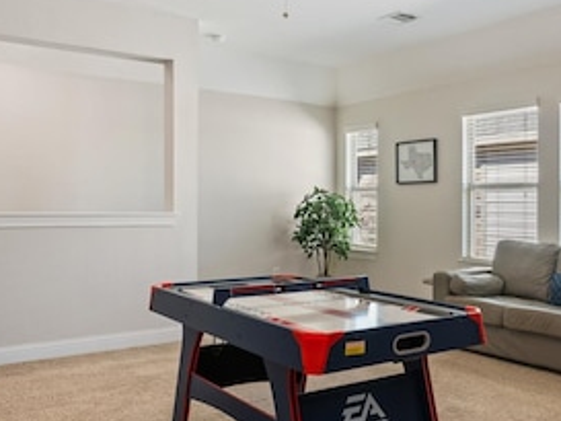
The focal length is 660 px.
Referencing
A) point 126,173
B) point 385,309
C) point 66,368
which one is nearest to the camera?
point 385,309

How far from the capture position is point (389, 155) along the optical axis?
22.4 ft

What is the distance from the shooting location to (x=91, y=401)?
13.0 feet

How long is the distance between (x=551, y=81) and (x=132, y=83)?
4.05m

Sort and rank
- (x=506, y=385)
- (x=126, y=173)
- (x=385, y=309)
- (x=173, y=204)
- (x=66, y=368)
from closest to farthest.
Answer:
(x=385, y=309) < (x=506, y=385) < (x=66, y=368) < (x=173, y=204) < (x=126, y=173)

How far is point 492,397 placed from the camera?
12.3 ft

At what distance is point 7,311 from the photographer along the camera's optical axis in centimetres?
499

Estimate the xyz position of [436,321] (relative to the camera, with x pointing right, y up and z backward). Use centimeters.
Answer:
(54, -38, -221)

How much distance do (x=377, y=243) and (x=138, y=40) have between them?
3.16 m

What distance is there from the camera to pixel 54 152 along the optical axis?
6.50 meters

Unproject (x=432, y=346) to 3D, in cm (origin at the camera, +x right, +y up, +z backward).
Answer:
(52, -46, -219)

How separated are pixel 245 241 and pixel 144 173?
122cm

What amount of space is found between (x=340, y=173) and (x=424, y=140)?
143 centimetres

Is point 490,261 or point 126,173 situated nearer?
point 490,261

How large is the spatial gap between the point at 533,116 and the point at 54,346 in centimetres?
420

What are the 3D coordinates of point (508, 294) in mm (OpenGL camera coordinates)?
(1825, -673, -5026)

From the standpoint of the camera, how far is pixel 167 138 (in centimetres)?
569

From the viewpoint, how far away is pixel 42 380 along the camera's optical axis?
445 centimetres

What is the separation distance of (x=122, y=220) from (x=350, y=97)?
122 inches

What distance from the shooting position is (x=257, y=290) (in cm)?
316

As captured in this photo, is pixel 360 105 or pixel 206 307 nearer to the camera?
pixel 206 307

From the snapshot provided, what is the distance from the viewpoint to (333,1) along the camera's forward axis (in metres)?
5.16

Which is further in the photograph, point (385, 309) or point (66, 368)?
point (66, 368)
